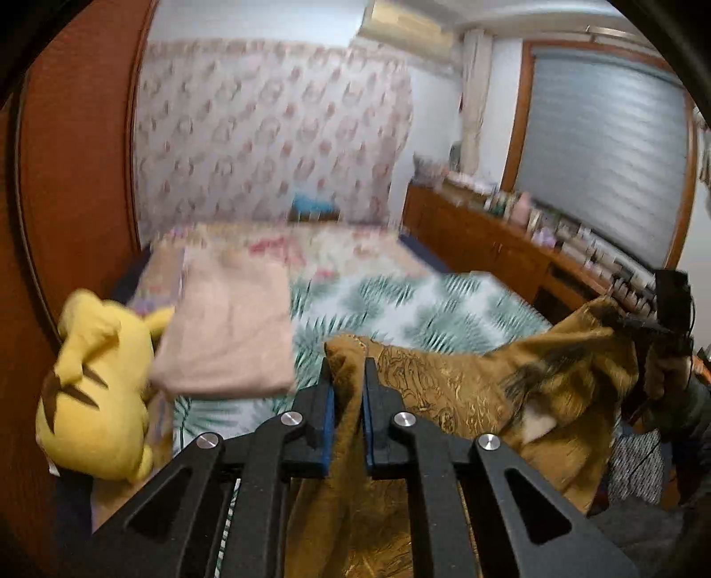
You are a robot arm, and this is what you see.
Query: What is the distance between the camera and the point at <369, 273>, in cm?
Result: 113.0 cm.
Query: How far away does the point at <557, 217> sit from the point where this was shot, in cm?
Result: 134.2 cm.
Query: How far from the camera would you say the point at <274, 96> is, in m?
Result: 1.506 m.
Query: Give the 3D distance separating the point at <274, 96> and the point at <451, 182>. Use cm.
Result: 143.3 cm.
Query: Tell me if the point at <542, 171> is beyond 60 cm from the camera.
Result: Yes.
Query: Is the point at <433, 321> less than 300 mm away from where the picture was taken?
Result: No.
